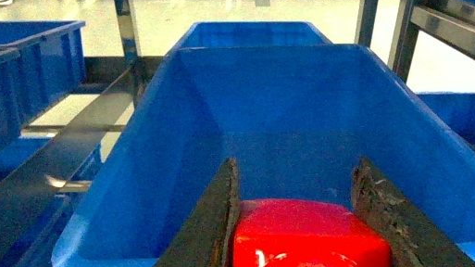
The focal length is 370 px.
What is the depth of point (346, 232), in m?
0.076
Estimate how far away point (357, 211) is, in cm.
8.9
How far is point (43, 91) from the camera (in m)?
0.823
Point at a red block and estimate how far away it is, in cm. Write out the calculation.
Pixel: (311, 247)
Edges: (233, 248), (389, 248)
Size in pixels = 389 - 233 = 156 px
Physical size: about 3.1 cm
Depth = focal length * physical size / size in pixels = 370 * 3.1 / 156 = 7.4 cm
